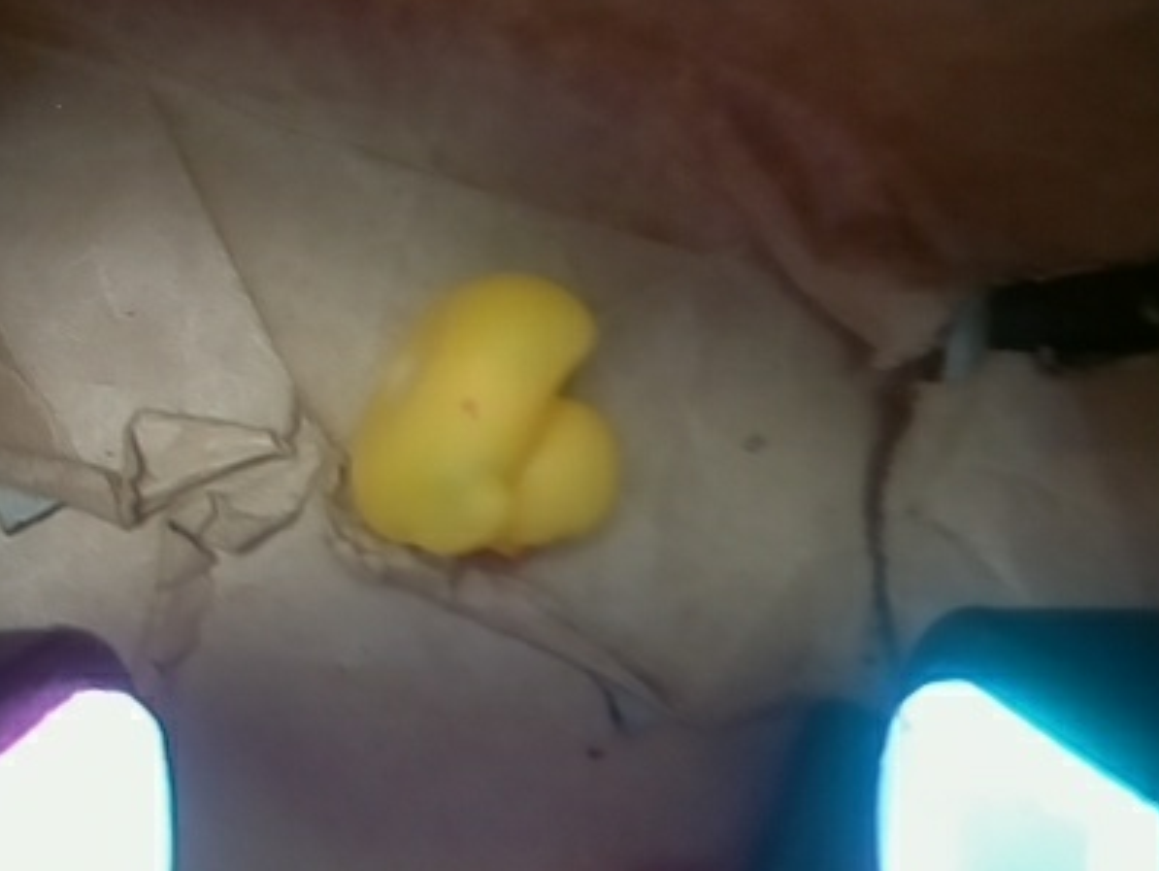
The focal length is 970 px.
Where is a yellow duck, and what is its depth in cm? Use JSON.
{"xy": [476, 455], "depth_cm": 9.6}
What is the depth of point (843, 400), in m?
0.13
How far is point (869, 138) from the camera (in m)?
0.12
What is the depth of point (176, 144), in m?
0.12
